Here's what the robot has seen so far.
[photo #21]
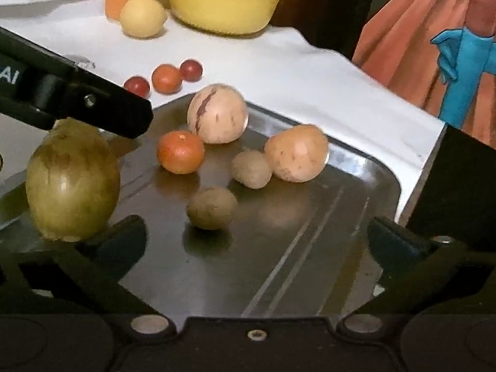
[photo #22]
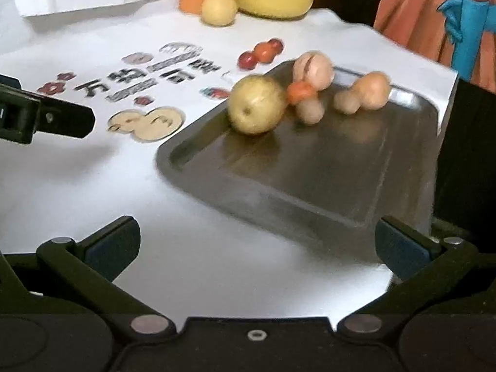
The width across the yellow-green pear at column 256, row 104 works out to 52 mm.
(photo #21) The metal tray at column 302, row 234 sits 227 mm from the camera.
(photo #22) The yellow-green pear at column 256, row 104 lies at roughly 303 mm from the camera.
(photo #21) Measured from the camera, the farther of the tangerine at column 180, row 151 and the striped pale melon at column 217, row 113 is the striped pale melon.
